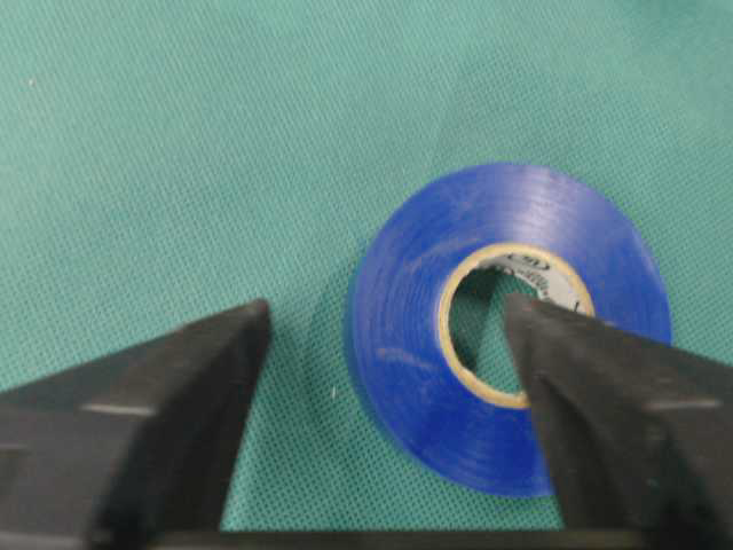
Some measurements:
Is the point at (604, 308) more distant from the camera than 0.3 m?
no
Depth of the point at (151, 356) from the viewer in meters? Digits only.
0.107
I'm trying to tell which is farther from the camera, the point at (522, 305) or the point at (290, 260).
point at (290, 260)
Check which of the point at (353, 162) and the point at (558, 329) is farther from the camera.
point at (353, 162)
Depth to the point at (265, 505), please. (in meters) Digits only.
0.170
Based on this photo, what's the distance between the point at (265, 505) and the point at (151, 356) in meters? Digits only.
0.074
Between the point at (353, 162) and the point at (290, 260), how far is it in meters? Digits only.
0.030
